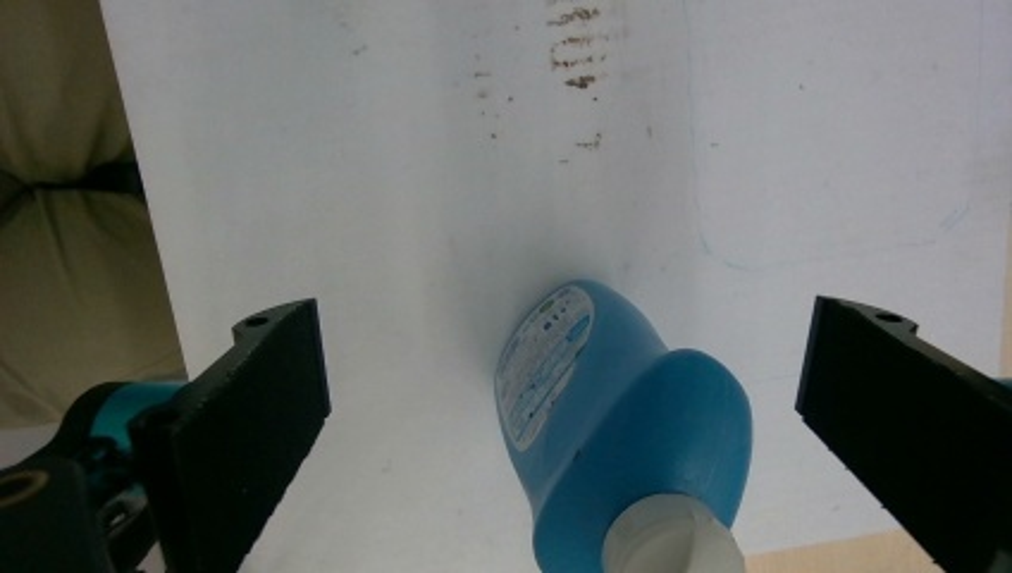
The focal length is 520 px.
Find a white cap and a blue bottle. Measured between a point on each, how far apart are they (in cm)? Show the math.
White cap: pixel (669, 538), depth ≈ 12.2 cm
Blue bottle: pixel (626, 414), depth ≈ 14.8 cm
Difference in the image plane ≈ 2.3 cm
Depth difference = 14.8 − 12.2 = 2.6 cm
Total distance = √(difference in the image plane² + depth difference²) = √(2.3² + 2.6²) = 3.5 cm
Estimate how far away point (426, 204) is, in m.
0.288
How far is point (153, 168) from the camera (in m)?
0.272
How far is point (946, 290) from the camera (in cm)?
32.4
